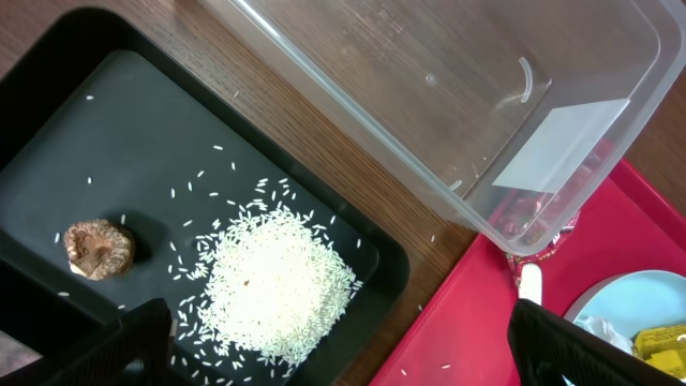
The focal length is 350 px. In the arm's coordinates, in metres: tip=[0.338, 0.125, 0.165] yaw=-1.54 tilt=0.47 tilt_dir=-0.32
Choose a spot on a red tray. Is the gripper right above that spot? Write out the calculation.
Red tray: pixel (627, 239)
Where the gripper would land: (302, 233)
Offset right in the image ≈ 0.306 m
Offset up in the image ≈ -0.009 m
Image right, in the arm's axes = (cos(yaw), sin(yaw)) = (cos(-1.54), sin(-1.54)) = (0.031, -1.000)
Image up, in the arm's axes = (-sin(yaw), cos(yaw)) = (1.000, 0.031)
Move = offset right × image right + offset up × image up = 0.306 × (0.031, -1.000) + (-0.009) × (1.000, 0.031) = (0.000, -0.306) m
Target = tip + move = (0.338, 0.125) + (0.000, -0.306) = (0.338, -0.181) m
Length of the move = √(0.000² + (-0.306)²) = 0.306 m
Lined up (within 0.02 m)? 0.306 ≥ 0.02, so no
